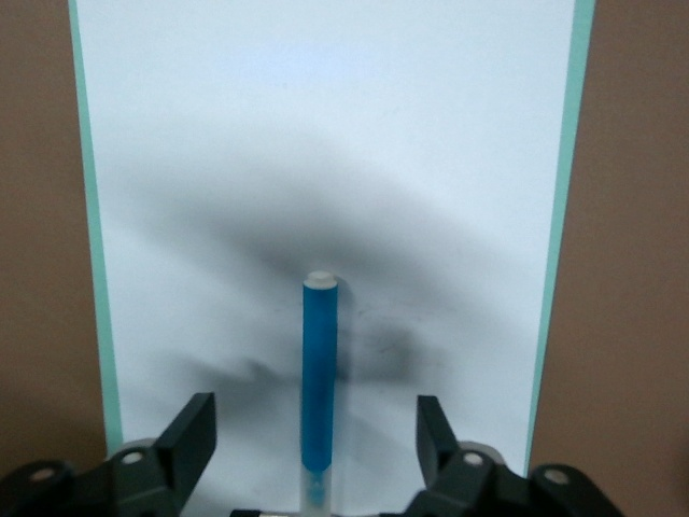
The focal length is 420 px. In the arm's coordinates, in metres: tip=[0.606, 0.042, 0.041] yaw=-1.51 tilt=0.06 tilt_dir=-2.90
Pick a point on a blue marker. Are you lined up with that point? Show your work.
Blue marker: pixel (320, 354)
Going straight down, the gripper lands at: (322, 378)
Gap right in the image ≈ -0.001 m
Gap up in the image ≈ 0.011 m
Image right, in the arm's axes = (cos(yaw), sin(yaw)) = (cos(-1.51), sin(-1.51)) = (0.061, -0.998)
Image up, in the arm's axes = (-sin(yaw), cos(yaw)) = (0.998, 0.061)
Move = gap right * image right + gap up * image up = -0.001 * (0.061, -0.998) + 0.011 * (0.998, 0.061) = (0.011, 0.002) m
Goal = tip + move = (0.606, 0.042) + (0.011, 0.002) = (0.617, 0.044) m
Distance to move = sqrt(0.011^2 + 0.002^2) = 0.011 m
Lined up (within 0.02 m)? 0.011 < 0.02, so yes
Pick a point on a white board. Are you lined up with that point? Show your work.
White board: pixel (322, 162)
Going straight down, the gripper lands at: (322, 378)
Gap right in the image ≈ 0.002 m
Gap up in the image ≈ 0.098 m
Image right, in the arm's axes = (cos(yaw), sin(yaw)) = (cos(-1.51), sin(-1.51)) = (0.061, -0.998)
Image up, in the arm's axes = (-sin(yaw), cos(yaw)) = (0.998, 0.061)
Move = gap right * image right + gap up * image up = 0.002 * (0.061, -0.998) + 0.098 * (0.998, 0.061) = (0.098, 0.004) m
Goal = tip + move = (0.606, 0.042) + (0.098, 0.004) = (0.704, 0.046) m
Distance to move = sqrt(0.098^2 + 0.004^2) = 0.098 m
Lined up (within 0.02 m)? 0.098 >= 0.02, so no
